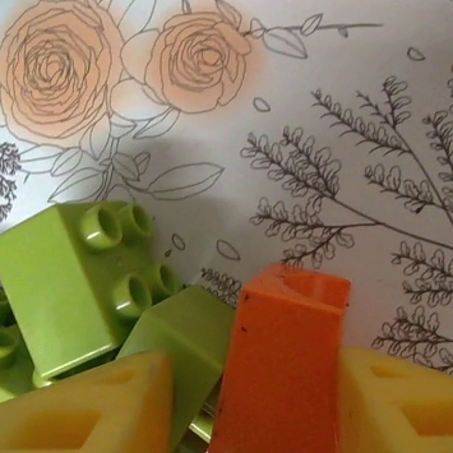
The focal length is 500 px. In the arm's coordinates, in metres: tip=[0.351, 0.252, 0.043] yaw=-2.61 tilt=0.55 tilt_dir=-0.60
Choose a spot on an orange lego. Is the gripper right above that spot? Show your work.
Orange lego: at (274, 424)
Where the gripper would land: (252, 371)
Offset right in the picture ≈ 0.005 m
Offset up in the picture ≈ -0.008 m
Picture right, in the arm's axes = (cos(yaw), sin(yaw)) = (cos(-2.61), sin(-2.61)) = (-0.862, -0.507)
Picture up, in the arm's axes = (-sin(yaw), cos(yaw)) = (0.507, -0.862)
Move = offset right · picture right + offset up · picture up = 0.005 · (-0.862, -0.507) + (-0.008) · (0.507, -0.862) = (-0.008, 0.004) m
Goal = tip + move = (0.351, 0.252) + (-0.008, 0.004) = (0.343, 0.256) m
Length of the move = √((-0.008)² + 0.004²) = 0.009 m
Lined up (within 0.02 m)? 0.009 < 0.02, so yes
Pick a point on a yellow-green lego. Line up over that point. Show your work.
Yellow-green lego: at (79, 272)
Where the gripper would land: (252, 371)
Offset right in the picture ≈ -0.035 m
Offset up in the picture ≈ 0.018 m
Picture right, in the arm's axes = (cos(yaw), sin(yaw)) = (cos(-2.61), sin(-2.61)) = (-0.862, -0.507)
Picture up, in the arm's axes = (-sin(yaw), cos(yaw)) = (0.507, -0.862)
Move = offset right · picture right + offset up · picture up = -0.035 · (-0.862, -0.507) + 0.018 · (0.507, -0.862) = (0.039, 0.002) m
Goal = tip + move = (0.351, 0.252) + (0.039, 0.002) = (0.390, 0.254) m
Length of the move = √(0.039² + 0.002²) = 0.039 m
Lined up to begin with (within 0.02 m)? 0.039 ≥ 0.02, so no
